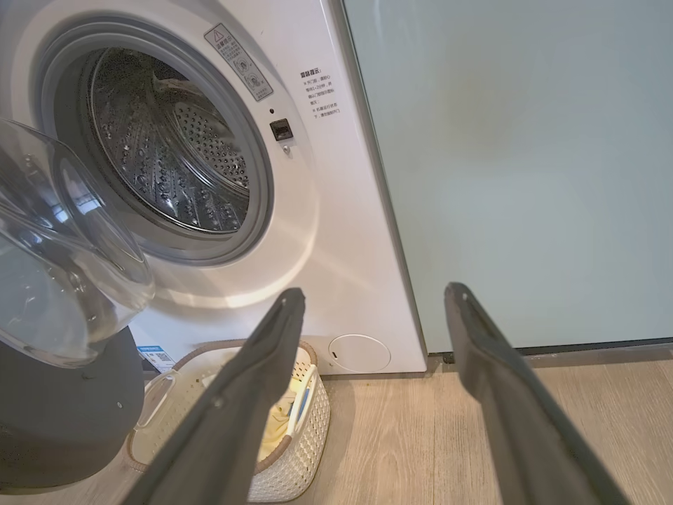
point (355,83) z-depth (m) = 0.330
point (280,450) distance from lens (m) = 0.422
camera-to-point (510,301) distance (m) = 0.450
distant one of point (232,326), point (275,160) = point (232,326)
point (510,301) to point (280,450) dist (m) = 0.359
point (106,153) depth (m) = 0.544
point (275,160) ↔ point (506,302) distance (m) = 0.362
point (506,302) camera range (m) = 0.451
